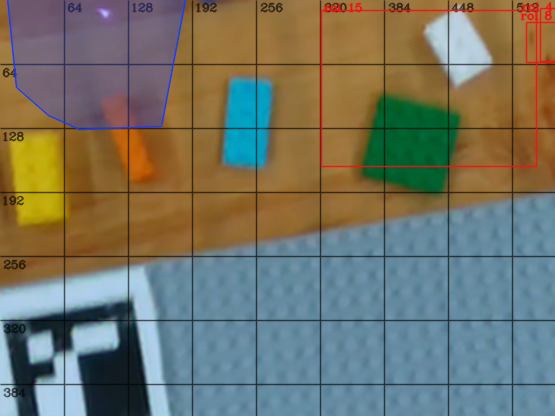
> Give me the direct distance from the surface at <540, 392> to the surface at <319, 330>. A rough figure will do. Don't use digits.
eight centimetres
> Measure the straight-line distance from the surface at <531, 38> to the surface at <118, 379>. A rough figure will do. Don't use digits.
twenty centimetres
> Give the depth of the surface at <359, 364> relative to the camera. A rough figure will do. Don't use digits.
thirty-seven centimetres
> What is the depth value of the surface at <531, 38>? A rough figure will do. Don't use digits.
thirty-six centimetres
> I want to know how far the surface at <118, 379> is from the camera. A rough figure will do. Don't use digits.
thirty-eight centimetres
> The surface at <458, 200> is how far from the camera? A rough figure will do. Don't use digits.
thirty-seven centimetres
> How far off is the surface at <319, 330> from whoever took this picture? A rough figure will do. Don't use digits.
thirty-seven centimetres
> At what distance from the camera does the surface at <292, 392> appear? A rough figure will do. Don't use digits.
thirty-seven centimetres
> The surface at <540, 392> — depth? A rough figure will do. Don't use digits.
thirty-six centimetres
